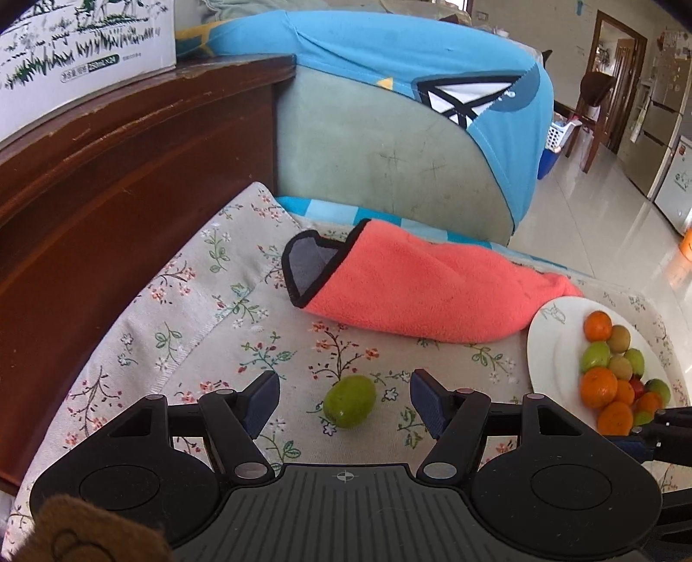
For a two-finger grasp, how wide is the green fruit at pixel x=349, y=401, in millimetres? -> 36 millimetres
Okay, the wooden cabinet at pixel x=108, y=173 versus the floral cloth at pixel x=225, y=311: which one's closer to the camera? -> the wooden cabinet
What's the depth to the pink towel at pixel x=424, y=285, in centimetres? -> 25.8 centimetres
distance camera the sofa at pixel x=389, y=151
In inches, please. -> 13.6 inches
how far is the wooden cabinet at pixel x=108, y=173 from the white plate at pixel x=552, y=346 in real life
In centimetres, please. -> 36.6 centimetres
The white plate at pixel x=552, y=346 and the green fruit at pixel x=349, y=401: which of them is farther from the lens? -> the white plate
